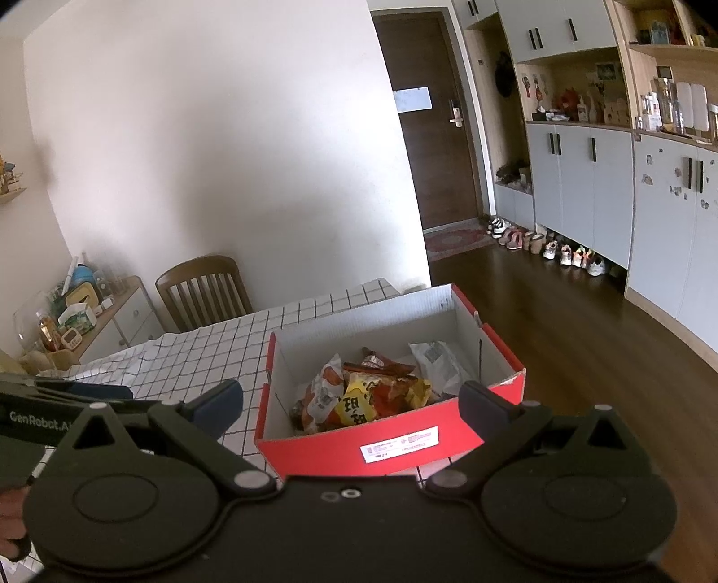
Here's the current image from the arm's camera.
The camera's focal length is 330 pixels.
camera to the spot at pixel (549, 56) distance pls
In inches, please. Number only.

53.3

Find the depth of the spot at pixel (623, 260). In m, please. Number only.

1.450

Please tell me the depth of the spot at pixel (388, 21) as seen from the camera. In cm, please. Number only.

211.4

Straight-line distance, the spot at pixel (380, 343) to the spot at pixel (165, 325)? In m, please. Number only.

1.306

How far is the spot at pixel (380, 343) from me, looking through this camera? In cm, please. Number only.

50.3

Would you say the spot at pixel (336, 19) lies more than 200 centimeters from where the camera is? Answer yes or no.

No.

